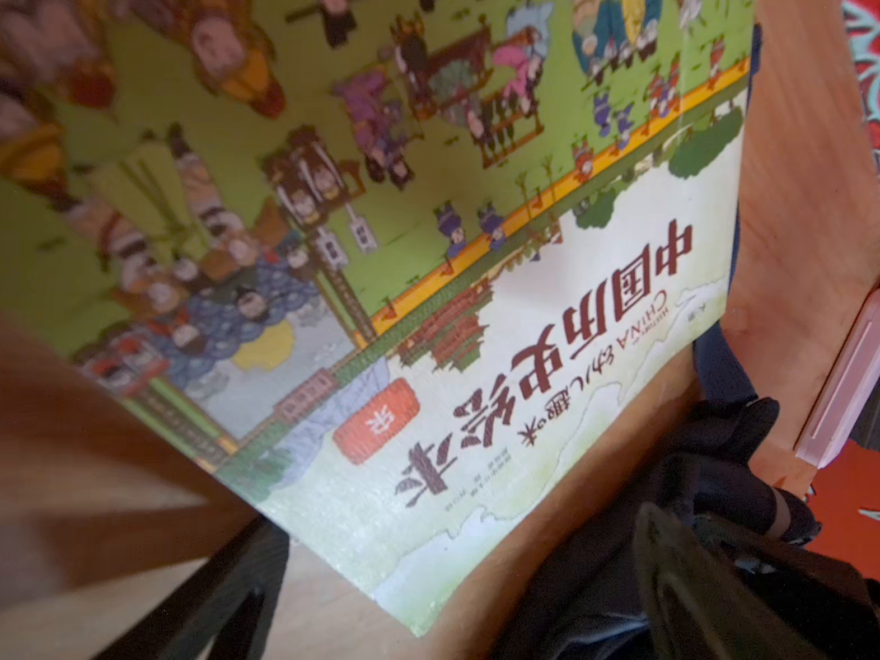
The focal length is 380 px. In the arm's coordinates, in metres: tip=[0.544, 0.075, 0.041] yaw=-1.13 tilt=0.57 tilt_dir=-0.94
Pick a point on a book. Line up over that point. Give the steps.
Book: pixel (361, 222)
Where the gripper would land: (419, 482)
Offset right in the picture ≈ -0.012 m
Offset up in the picture ≈ 0.070 m
Picture right, in the arm's axes = (cos(yaw), sin(yaw)) = (cos(-1.13), sin(-1.13)) = (0.427, -0.904)
Picture up, in the arm's axes = (-sin(yaw), cos(yaw)) = (0.904, 0.427)
Move = offset right * picture right + offset up * picture up = -0.012 * (0.427, -0.904) + 0.070 * (0.904, 0.427) = (0.058, 0.041) m
New position = tip + move = (0.544, 0.075) + (0.058, 0.041) = (0.602, 0.116) m
Length of the move = sqrt(0.058^2 + 0.041^2) = 0.071 m
Lined up before the move (within 0.02 m)? 0.071 >= 0.02, so no
